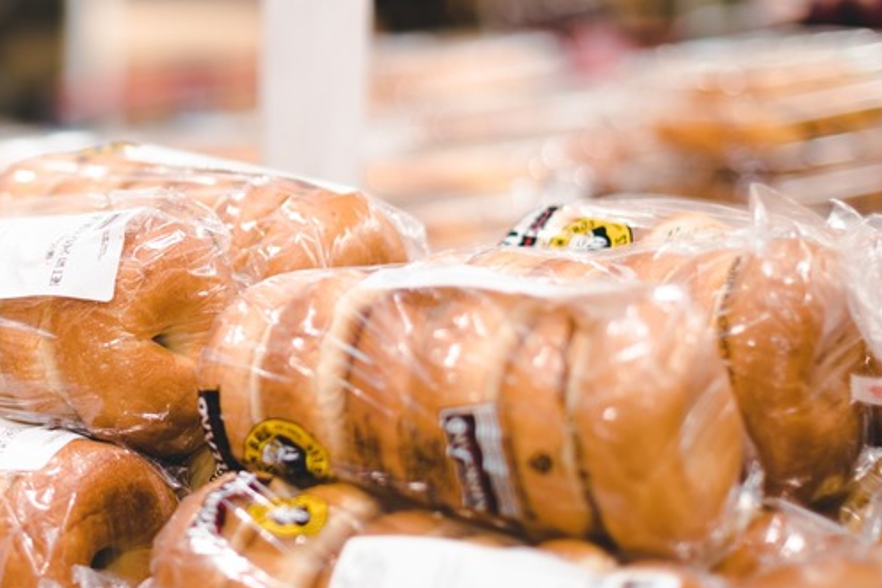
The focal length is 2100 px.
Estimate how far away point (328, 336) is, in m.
0.78
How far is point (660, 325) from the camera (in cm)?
72.2
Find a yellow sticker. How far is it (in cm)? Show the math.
Position in the image: (285, 453)
Opposite edges: (246, 437), (331, 471)
Apparent span = √((331 − 246)² + (471 − 437)²) = 92 px
Actual span ≈ 3.4 cm
Distance = focal length × actual span ÷ apparent span = 2100 × 3.4 ÷ 92 = 77.6 cm
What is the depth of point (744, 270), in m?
0.80
